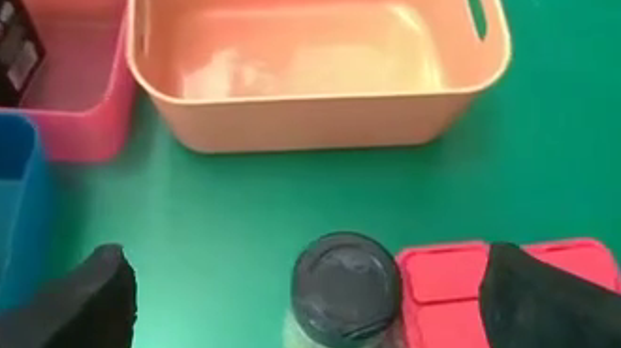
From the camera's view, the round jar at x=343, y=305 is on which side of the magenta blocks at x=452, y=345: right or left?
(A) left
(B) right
A

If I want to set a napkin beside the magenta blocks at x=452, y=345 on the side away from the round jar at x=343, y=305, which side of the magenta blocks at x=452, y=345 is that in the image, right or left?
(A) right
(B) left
A

